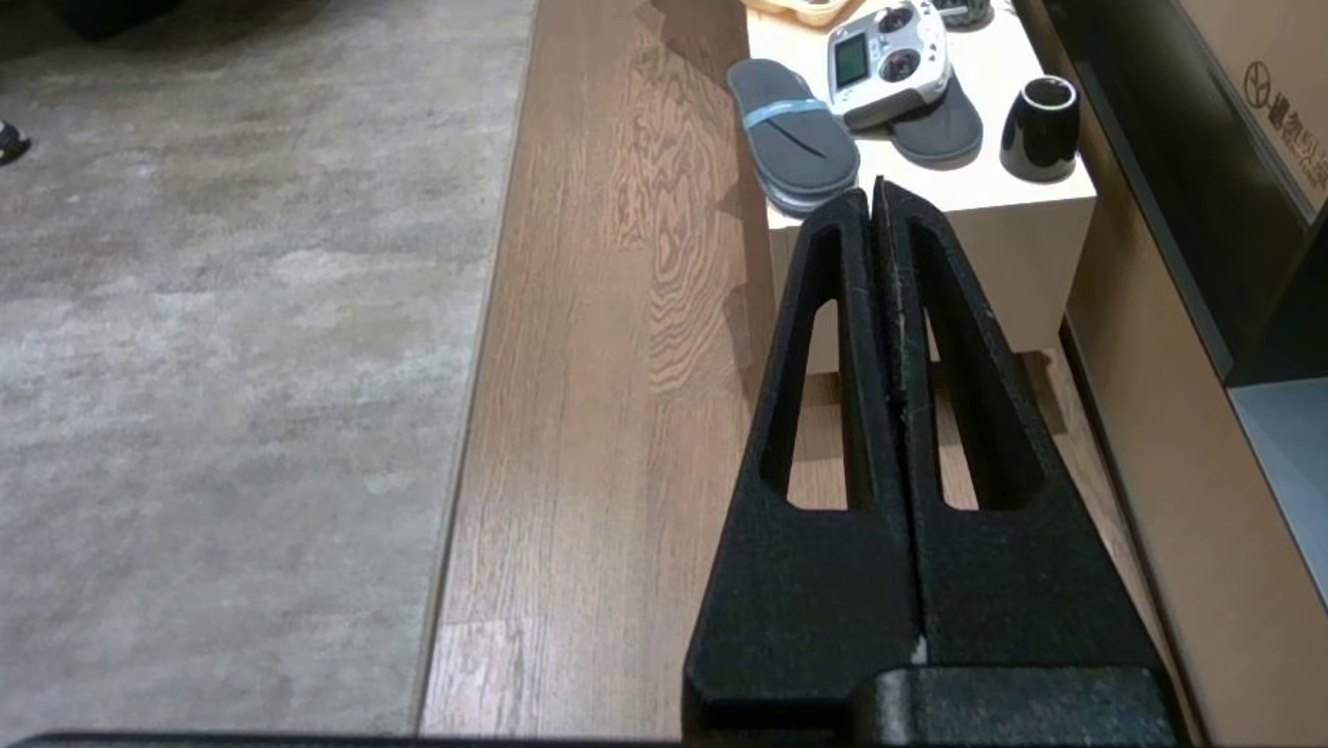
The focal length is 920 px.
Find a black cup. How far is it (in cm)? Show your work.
Location: (1039, 142)
Endpoints: (1033, 181), (1049, 76)
Span in the image = √((1049 − 1033)² + (181 − 76)²) = 106 px
Physical span ≈ 12.3 cm
Distance = focal length × physical span / span in the image = 920 × 12.3 / 106 = 106.8 cm
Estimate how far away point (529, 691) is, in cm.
108.6
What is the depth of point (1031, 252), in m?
1.136
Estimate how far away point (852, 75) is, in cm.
114.6
